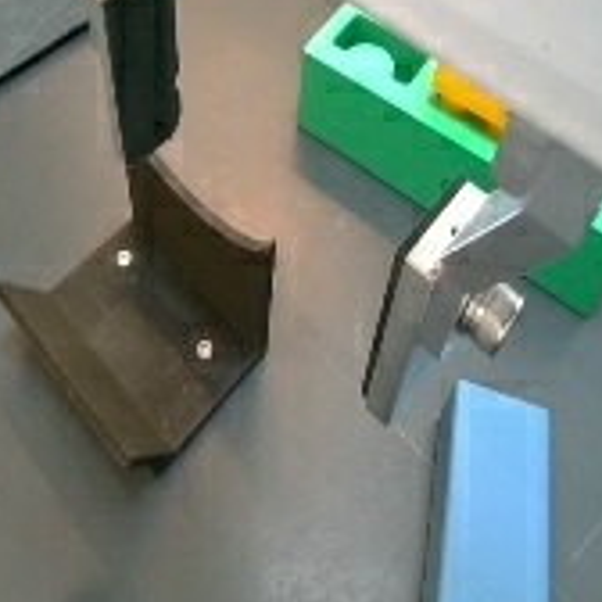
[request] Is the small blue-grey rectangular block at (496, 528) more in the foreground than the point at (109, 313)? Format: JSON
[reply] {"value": true}
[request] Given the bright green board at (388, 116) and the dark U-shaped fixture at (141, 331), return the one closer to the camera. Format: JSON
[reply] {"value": "dark U-shaped fixture"}
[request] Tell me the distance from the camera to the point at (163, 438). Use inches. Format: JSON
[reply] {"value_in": 11.8}
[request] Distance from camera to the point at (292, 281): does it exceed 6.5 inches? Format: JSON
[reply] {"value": true}
